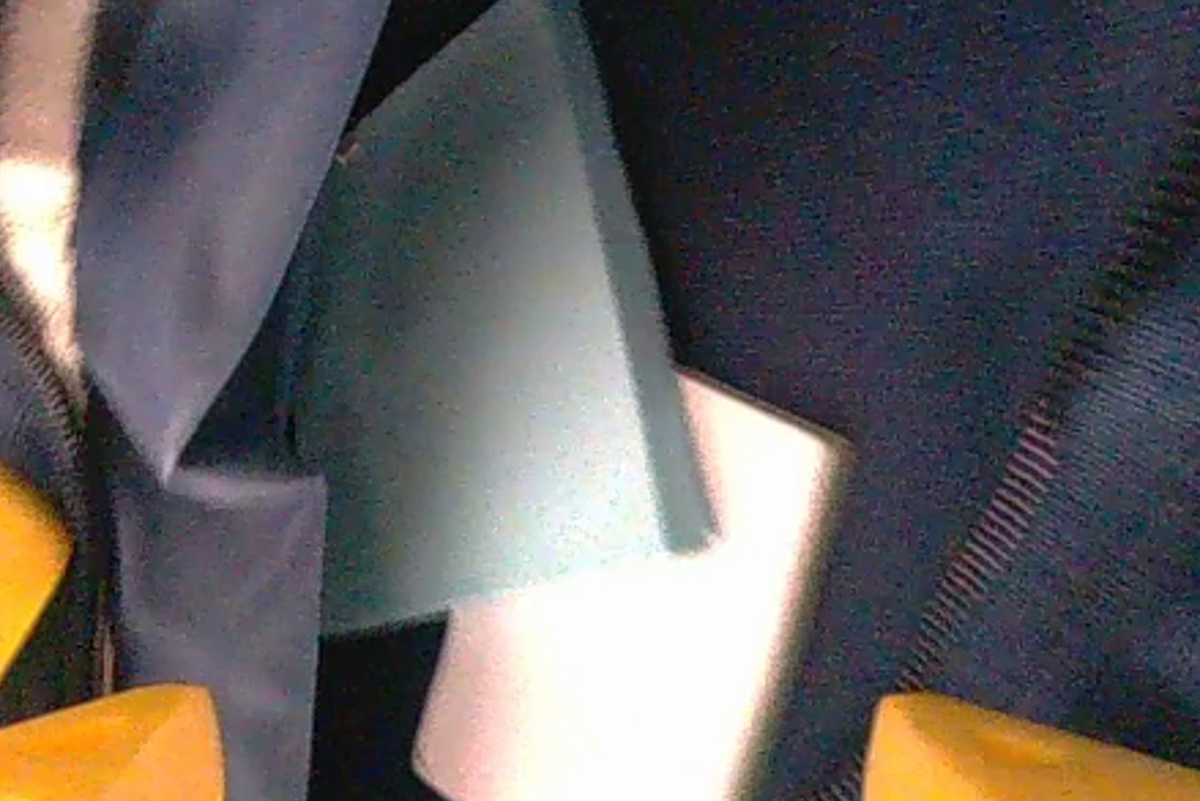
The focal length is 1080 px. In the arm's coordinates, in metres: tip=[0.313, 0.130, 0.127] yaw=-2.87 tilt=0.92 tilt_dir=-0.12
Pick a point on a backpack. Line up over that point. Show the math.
Backpack: pixel (1042, 247)
Spot straight below the gripper: (873, 605)
Error right in the image ≈ 0.016 m
Error up in the image ≈ 0.042 m
Image right, in the arm's axes = (cos(yaw), sin(yaw)) = (cos(-2.87), sin(-2.87)) = (-0.963, -0.268)
Image up, in the arm's axes = (-sin(yaw), cos(yaw)) = (0.268, -0.963)
Move = error right · image right + error up · image up = 0.016 · (-0.963, -0.268) + 0.042 · (0.268, -0.963) = (-0.004, -0.045) m
Goal = tip + move = (0.313, 0.130) + (-0.004, -0.045) = (0.309, 0.085) m
Distance to move = √((-0.004)² + (-0.045)²) = 0.045 m
Lined up before the move (within 0.02 m)? 0.045 ≥ 0.02, so no
